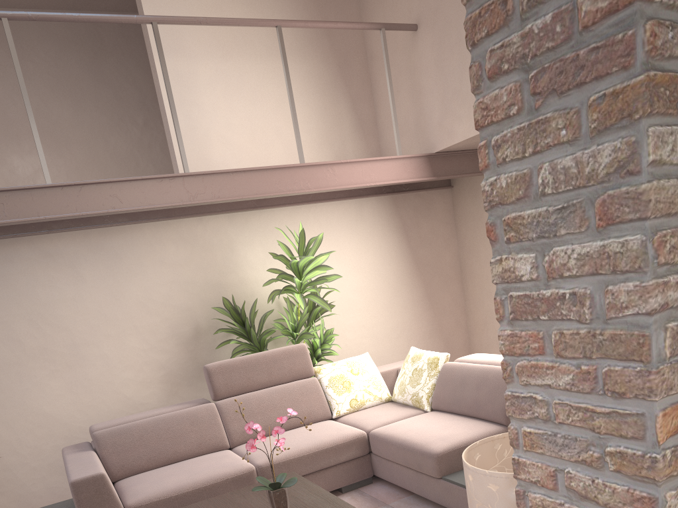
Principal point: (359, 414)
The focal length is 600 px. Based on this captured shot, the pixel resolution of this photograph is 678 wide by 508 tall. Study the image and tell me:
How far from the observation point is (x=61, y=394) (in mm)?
4569

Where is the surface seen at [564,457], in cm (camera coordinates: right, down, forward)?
(43, 9, 127)

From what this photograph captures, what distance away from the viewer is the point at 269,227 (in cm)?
515

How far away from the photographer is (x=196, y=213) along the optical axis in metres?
4.84

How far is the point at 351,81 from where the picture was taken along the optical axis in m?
5.43

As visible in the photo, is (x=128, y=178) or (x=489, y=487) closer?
(x=489, y=487)

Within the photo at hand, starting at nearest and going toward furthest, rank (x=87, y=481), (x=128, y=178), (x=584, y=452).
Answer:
(x=584, y=452)
(x=87, y=481)
(x=128, y=178)

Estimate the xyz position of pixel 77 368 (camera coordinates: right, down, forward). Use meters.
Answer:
(-2.16, -0.35, 4.60)

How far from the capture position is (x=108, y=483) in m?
3.26

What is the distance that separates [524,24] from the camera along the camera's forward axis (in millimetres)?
1086

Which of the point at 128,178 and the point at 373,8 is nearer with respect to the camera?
the point at 128,178

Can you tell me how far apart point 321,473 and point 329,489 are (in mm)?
122

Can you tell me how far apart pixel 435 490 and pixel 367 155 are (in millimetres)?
3607

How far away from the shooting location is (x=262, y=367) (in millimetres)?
4322

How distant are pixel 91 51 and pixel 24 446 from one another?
161 inches

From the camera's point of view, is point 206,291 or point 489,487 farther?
point 206,291

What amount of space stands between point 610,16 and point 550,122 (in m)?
0.18

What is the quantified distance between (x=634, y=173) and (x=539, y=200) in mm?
214

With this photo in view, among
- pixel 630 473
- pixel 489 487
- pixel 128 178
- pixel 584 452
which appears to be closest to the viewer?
pixel 630 473

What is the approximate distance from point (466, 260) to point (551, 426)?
5.04m

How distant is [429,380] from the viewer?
13.9ft

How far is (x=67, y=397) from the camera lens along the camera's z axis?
4.59 meters

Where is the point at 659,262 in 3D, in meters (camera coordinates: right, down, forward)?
(0.50, -0.25, 0.99)
